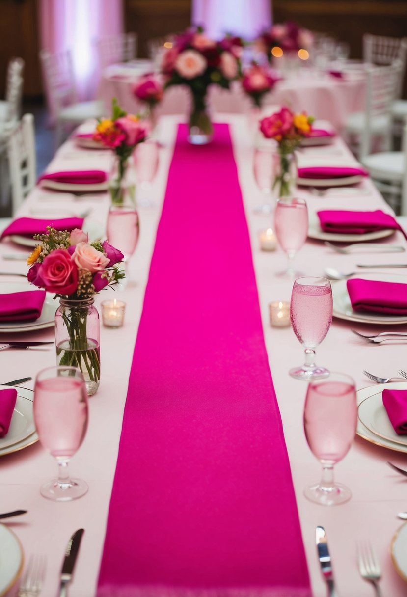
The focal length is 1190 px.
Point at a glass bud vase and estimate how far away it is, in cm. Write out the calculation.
Position in the image: (79, 339)
Opposite edges: (70, 300), (91, 394)
Size in pixels = √((91 - 70)² + (394 - 300)²) = 96 px
True size ≈ 15.8 cm
Distance from the camera = focal length × true size / size in pixels = 1190 × 15.8 / 96 = 195.9 cm
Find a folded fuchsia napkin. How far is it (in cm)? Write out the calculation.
Position in the image: (356, 221)
Opposite edges: (319, 220), (399, 224)
Size in pixels = √((399 - 319)² + (224 - 220)²) = 80 px
True size ≈ 18.2 cm
Distance from the camera = focal length × true size / size in pixels = 1190 × 18.2 / 80 = 270.7 cm
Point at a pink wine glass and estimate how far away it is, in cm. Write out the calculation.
Position in the image: (61, 425)
Opposite edges: (59, 366), (64, 501)
Size in pixels = √((64 - 59)² + (501 - 366)²) = 135 px
True size ≈ 18.7 cm
Distance from the camera = focal length × true size / size in pixels = 1190 × 18.7 / 135 = 164.8 cm
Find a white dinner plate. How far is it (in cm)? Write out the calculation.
Position in the image: (86, 227)
Opposite edges: (10, 239), (102, 229)
Size in pixels = √((102 - 10)² + (239 - 229)²) = 93 px
True size ≈ 21.2 cm
Distance from the camera = focal length × true size / size in pixels = 1190 × 21.2 / 93 = 271.3 cm
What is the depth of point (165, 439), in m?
1.858
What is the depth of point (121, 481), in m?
1.762
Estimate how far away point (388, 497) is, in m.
1.740
